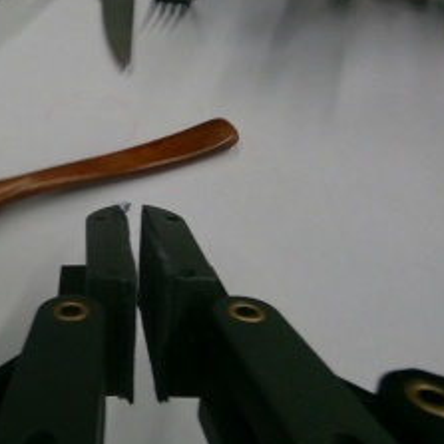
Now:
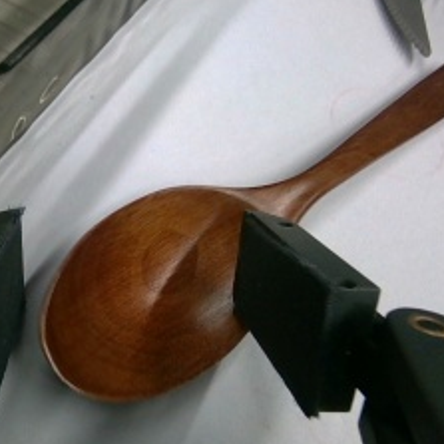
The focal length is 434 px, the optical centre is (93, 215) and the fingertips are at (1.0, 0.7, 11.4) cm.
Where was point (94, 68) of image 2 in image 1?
out of view
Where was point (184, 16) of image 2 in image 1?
out of view
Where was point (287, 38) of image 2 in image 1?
[24, 68]
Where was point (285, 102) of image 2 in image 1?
[12, 112]
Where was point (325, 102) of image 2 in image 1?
[45, 108]
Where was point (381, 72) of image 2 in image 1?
[97, 83]
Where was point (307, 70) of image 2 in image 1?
[36, 88]
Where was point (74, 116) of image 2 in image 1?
out of view
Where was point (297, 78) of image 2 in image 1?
[26, 94]
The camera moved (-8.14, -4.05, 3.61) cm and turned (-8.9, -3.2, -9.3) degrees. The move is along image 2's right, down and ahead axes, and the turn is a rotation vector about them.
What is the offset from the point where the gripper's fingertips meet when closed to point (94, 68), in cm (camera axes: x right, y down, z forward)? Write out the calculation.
Same point in image 1: out of view, so can't triangulate
Estimated depth ≈ 14.8 cm
Right of the camera = (x - centre x) × depth / focal length = (94 - 93) × 14.8 / 434 = 0.0 cm
Down from the camera = (y - centre y) × depth / focal length = (68 - 215) × 14.8 / 434 = -5.0 cm
From the fingertips = (right, down, depth) - fingertips = (0.0, -5.0, 14.8) - (1.0, 0.7, 11.4) = (-1.0, -5.7, 3.4) cm
Would closing now pinch that exact spot? no
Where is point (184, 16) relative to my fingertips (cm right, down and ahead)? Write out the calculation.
Same point in image 1: out of view, so can't triangulate
Estimated depth ≈ 16.4 cm
Right of the camera = (x - centre x) × depth / focal length = (184 - 93) × 16.4 / 434 = 3.4 cm
Down from the camera = (y - centre y) × depth / focal length = (16 - 215) × 16.4 / 434 = -7.5 cm
From the fingertips = (right, down, depth) - fingertips = (3.4, -7.5, 16.4) - (1.0, 0.7, 11.4) = (2.4, -8.2, 5.0) cm
Would closing now pinch that exact spot? no
